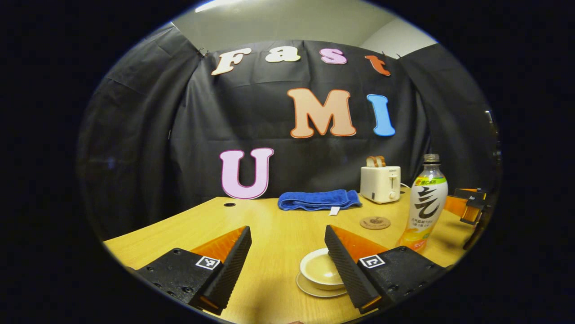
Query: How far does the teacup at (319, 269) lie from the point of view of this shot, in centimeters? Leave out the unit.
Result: 12.0
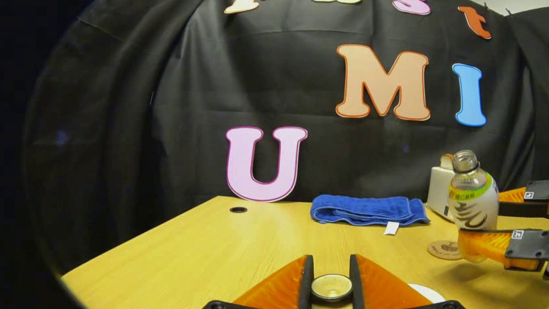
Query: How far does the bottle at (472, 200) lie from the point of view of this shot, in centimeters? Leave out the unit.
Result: 14.1
